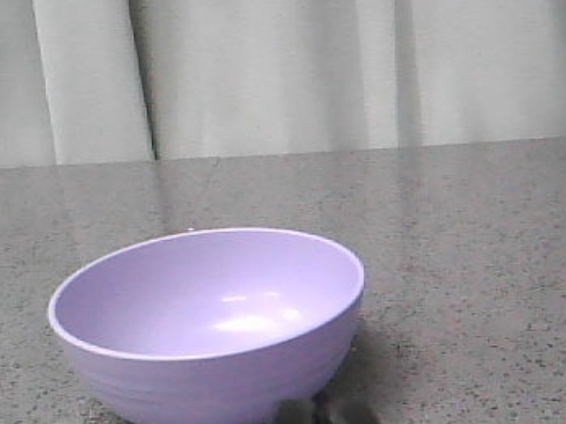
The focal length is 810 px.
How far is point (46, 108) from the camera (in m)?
0.77
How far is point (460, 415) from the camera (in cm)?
34.2
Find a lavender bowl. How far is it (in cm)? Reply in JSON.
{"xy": [196, 330], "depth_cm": 39.0}
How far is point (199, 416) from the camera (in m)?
0.30
